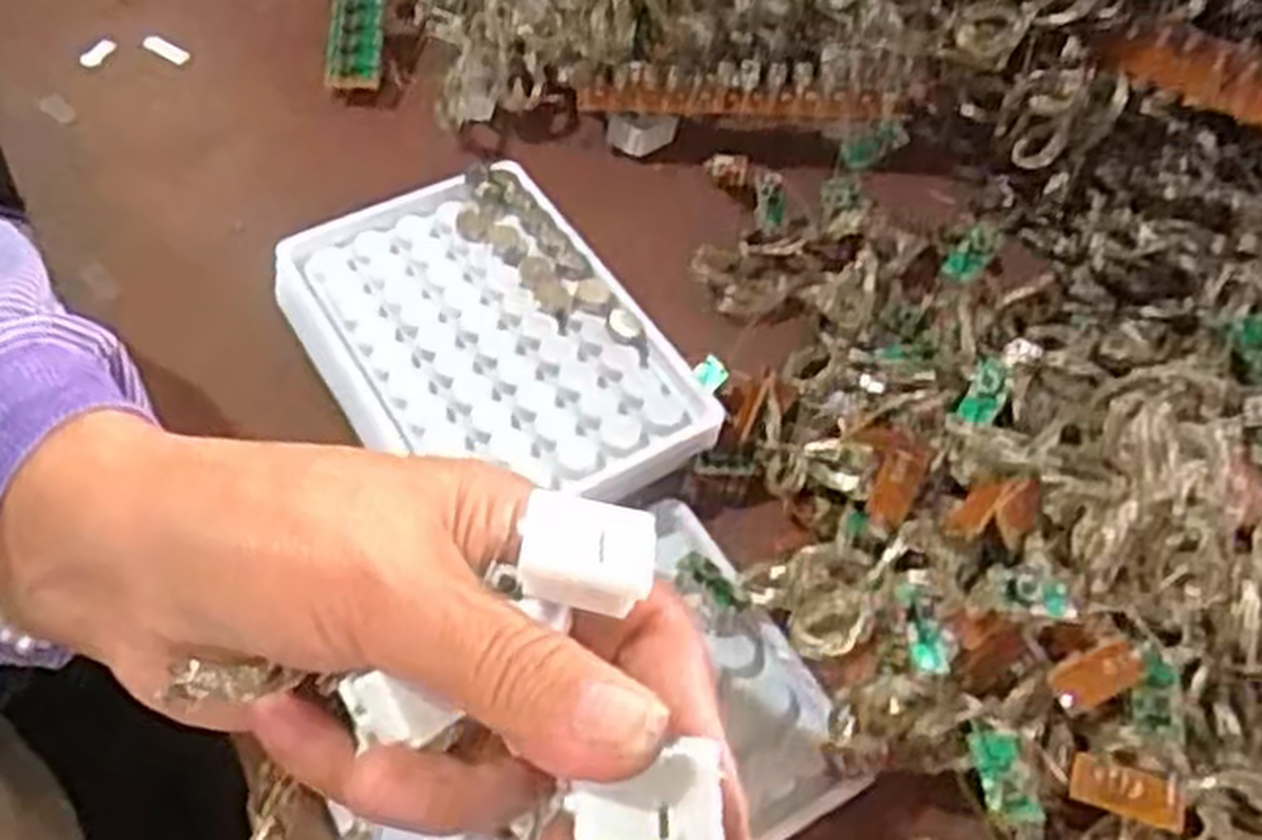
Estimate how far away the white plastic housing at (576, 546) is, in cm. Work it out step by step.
Edges: (518, 538), (655, 572)
Actual size ≈ 2.9 cm
Size in the image = √((655 − 518)² + (572 − 538)²) = 141 px
Focal length ≈ 1150 px
Depth = focal length × actual size ÷ size in the image = 1150 × 2.9 ÷ 141 = 23.7 cm
